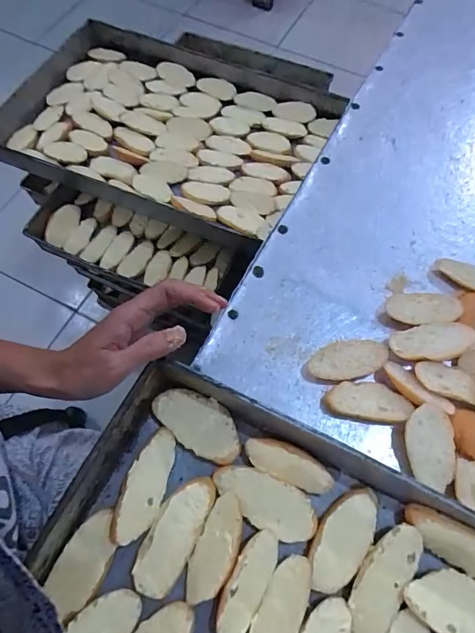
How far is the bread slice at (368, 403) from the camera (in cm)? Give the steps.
Edges: (324, 395), (414, 408)
Actual span: about 9.0 cm
Span in the image = sqrt((414 - 324)^2 + (408 - 395)^2) = 91 px
Focal length: about 420 px
Distance from the camera = focal length * actual span / span in the image = 420 * 9.0 / 91 = 41.5 cm
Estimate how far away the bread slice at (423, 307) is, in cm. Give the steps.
Edges: (384, 309), (462, 309)
Actual span: about 8.4 cm
Span in the image = 462 - 384 = 78 px
Distance from the camera = focal length * actual span / span in the image = 420 * 8.4 / 78 = 45.2 cm
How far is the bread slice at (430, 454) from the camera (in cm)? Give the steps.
Edges: (426, 403), (436, 491)
Actual span: about 8.1 cm
Span in the image = sqrt((436 - 426)^2 + (491 - 403)^2) = 89 px
Distance from the camera = focal length * actual span / span in the image = 420 * 8.1 / 89 = 38.2 cm
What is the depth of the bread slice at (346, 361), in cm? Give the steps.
Edges: (304, 367), (388, 353)
Actual span: about 8.8 cm
Span in the image = sqrt((388 - 304)^2 + (367 - 353)^2) = 85 px
Distance from the camera = focal length * actual span / span in the image = 420 * 8.8 / 85 = 43.5 cm
